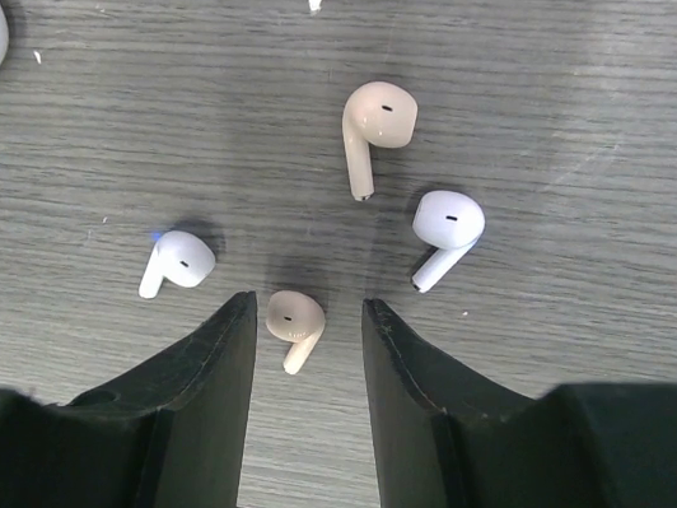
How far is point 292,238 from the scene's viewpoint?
0.488 ft

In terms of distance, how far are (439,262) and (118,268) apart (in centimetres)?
10.3

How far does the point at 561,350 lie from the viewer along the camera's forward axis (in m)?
0.153

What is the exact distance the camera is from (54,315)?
0.173 meters

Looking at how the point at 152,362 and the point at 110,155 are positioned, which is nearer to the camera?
the point at 152,362

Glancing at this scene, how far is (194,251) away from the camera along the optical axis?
0.473 feet

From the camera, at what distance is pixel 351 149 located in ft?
0.429

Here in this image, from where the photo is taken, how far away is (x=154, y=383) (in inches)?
3.19

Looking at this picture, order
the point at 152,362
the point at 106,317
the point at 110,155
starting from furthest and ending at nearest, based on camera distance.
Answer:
1. the point at 106,317
2. the point at 110,155
3. the point at 152,362

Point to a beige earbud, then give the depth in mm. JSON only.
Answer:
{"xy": [292, 317], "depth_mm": 148}

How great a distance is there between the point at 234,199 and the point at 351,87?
1.83 inches

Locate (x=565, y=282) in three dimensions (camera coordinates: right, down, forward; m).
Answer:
(0.064, 0.008, 0.144)

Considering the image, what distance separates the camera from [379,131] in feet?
0.397

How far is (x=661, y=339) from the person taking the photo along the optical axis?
14.7cm

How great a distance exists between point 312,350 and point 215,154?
70 mm

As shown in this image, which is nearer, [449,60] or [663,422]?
[663,422]

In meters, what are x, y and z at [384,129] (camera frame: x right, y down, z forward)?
(0.011, -0.030, 0.120)

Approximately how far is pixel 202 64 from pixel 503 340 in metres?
0.118
